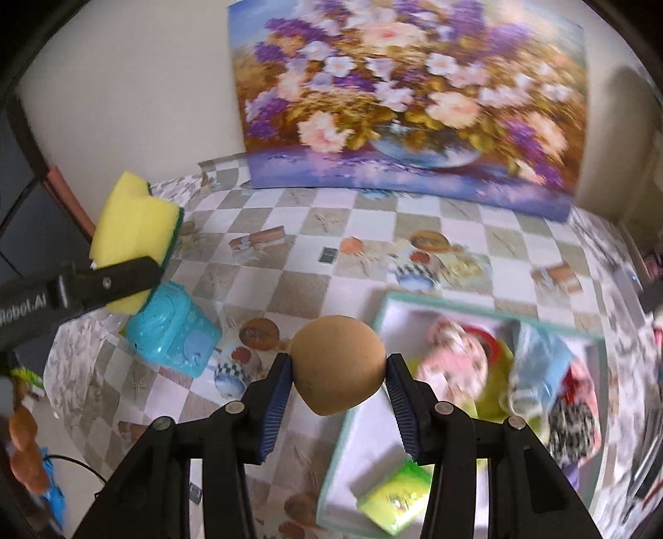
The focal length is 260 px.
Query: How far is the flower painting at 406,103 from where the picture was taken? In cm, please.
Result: 27.9 centimeters
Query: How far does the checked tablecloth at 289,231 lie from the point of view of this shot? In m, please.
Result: 0.362 meters
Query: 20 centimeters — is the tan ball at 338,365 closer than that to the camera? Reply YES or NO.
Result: YES
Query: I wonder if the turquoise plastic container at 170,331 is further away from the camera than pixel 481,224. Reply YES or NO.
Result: NO
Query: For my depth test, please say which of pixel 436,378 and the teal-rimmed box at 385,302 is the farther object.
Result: the teal-rimmed box at 385,302
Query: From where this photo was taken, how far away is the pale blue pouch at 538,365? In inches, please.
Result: 6.6 inches
